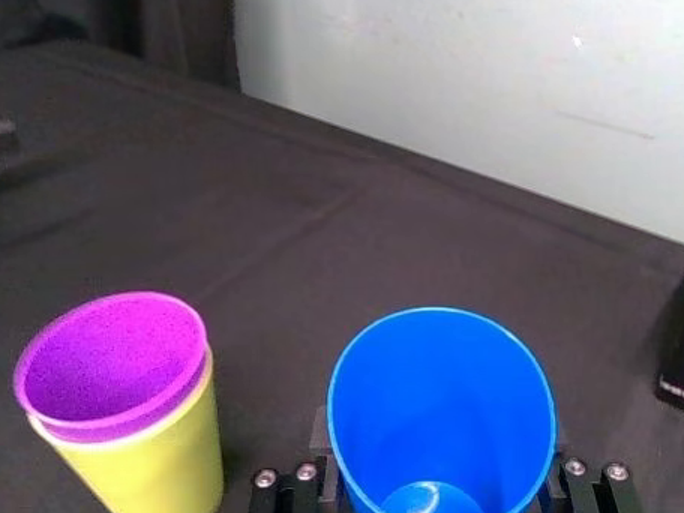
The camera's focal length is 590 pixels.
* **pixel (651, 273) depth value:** 37.8 centimetres
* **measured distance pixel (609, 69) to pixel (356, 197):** 35.8 centimetres
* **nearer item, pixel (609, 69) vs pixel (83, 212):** pixel (83, 212)
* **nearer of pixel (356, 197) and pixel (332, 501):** pixel (332, 501)
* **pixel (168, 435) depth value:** 21.3 centimetres
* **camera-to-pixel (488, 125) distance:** 76.9 centimetres
